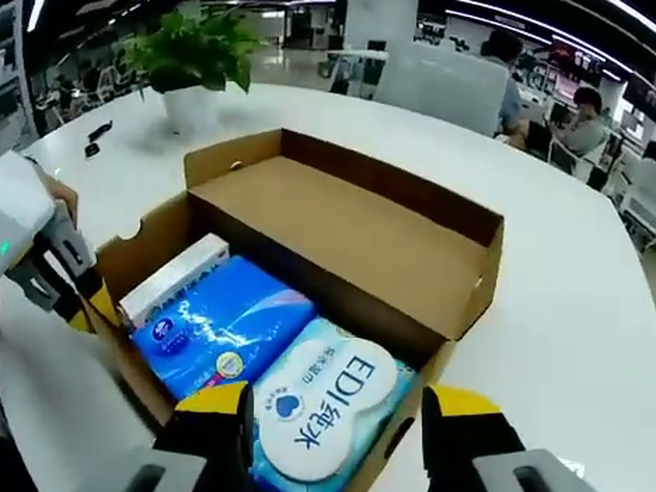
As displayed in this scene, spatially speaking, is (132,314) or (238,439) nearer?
(238,439)

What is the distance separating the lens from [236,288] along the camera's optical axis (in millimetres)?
253

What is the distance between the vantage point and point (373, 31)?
4.091 m

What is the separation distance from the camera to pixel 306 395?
174 mm

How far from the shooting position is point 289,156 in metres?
0.434

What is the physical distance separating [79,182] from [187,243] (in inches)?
25.73

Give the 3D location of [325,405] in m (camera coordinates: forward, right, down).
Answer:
(0.168, -0.001, 0.101)

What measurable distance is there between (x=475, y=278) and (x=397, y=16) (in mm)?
5377

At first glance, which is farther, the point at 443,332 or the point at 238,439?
the point at 443,332

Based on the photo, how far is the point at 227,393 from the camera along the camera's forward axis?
9.2 cm

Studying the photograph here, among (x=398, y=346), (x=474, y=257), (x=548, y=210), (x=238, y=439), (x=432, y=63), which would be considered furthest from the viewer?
(x=432, y=63)

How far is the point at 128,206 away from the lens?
1.619 ft

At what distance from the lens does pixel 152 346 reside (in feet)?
0.637

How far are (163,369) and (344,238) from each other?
196 mm

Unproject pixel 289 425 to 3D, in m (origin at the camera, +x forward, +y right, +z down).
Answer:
(0.157, -0.023, 0.110)

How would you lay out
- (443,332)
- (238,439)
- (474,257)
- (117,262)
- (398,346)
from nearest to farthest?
(238,439) → (443,332) → (398,346) → (117,262) → (474,257)

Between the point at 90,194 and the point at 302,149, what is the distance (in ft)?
1.860

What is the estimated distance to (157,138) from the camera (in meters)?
0.805

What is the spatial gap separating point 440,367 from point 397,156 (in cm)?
66.3

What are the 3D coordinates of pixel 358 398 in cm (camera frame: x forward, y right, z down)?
(17.3, 2.0, 9.9)

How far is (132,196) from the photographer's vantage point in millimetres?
527

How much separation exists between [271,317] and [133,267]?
6.60 inches

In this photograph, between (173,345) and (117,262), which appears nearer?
(173,345)
